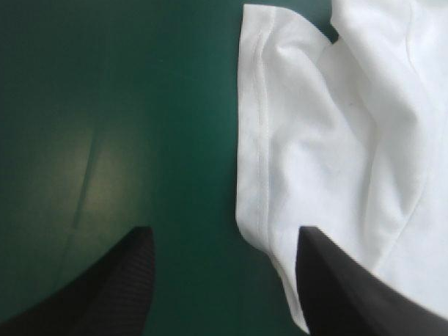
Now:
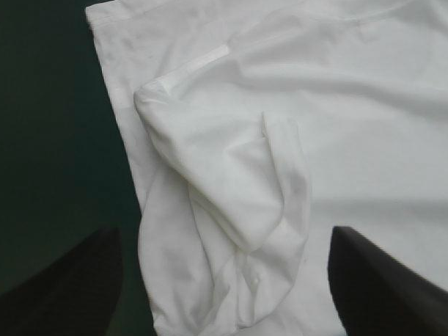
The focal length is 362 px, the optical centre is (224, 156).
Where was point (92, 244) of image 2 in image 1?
on the gripper
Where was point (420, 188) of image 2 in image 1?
out of view
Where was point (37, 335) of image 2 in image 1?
on the gripper
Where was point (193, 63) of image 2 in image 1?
out of view
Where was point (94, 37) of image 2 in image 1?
out of view
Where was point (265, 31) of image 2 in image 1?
out of view
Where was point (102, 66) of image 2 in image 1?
out of view
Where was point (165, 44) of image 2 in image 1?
out of view
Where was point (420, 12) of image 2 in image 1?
out of view
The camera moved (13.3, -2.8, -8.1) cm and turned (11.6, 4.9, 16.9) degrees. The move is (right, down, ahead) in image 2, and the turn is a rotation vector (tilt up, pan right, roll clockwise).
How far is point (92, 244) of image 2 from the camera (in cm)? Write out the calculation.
Same point in image 1: it moves with the camera, so can't triangulate
Depth ≈ 10.1 cm
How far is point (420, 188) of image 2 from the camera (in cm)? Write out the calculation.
Same point in image 1: out of view, so can't triangulate
Depth ≈ 33.5 cm
